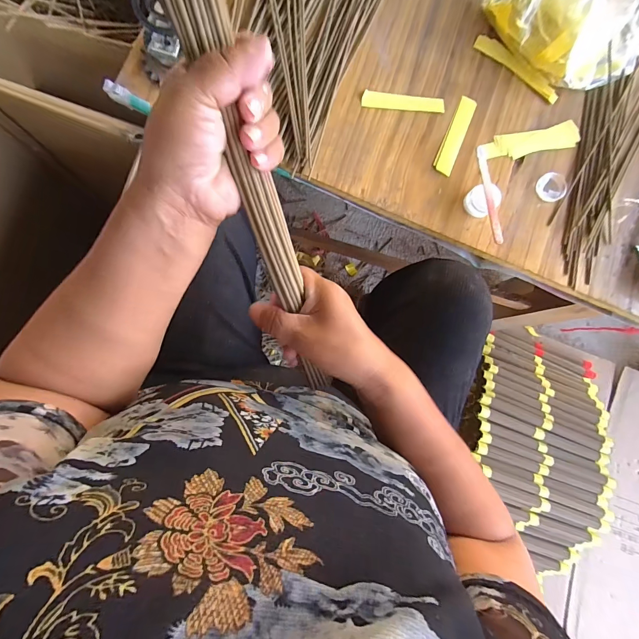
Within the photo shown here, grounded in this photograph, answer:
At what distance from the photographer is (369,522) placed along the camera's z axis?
7.02 inches

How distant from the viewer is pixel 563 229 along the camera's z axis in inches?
17.24

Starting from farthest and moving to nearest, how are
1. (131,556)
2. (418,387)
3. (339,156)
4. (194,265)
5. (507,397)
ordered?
(507,397) → (339,156) → (418,387) → (194,265) → (131,556)

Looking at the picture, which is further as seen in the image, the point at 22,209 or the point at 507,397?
the point at 507,397

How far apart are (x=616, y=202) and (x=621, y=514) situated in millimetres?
869

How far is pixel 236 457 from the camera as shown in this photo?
0.180m

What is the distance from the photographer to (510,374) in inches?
29.22

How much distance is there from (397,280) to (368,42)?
311 mm

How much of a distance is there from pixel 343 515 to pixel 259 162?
214mm

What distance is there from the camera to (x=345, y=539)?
0.539 feet

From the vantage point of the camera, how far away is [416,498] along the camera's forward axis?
0.217 meters

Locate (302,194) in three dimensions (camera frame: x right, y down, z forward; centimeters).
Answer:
(-4.6, -32.4, 84.7)

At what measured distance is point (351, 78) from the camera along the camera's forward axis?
0.416 m

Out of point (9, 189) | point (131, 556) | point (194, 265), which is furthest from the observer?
point (9, 189)

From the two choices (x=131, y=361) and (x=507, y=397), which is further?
(x=507, y=397)

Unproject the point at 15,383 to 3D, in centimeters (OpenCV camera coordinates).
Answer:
(-20.9, 4.4, 22.0)

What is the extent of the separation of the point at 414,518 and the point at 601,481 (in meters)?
0.749

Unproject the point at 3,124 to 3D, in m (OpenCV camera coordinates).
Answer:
(-0.452, -0.279, 0.461)

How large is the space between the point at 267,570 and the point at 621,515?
1.148 meters

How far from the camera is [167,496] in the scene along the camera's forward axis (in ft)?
0.476

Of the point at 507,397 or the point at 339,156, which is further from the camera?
the point at 507,397

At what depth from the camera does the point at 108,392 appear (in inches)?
9.25

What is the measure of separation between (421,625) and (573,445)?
0.779 metres
